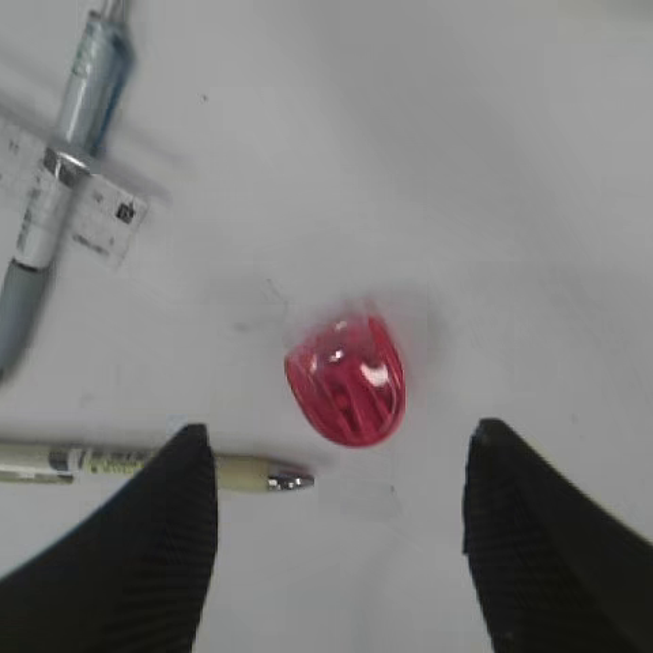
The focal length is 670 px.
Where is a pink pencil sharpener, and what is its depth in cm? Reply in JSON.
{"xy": [346, 378], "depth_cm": 22.5}
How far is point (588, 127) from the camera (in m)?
0.21
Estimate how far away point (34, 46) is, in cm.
21.7
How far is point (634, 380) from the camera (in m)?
0.24
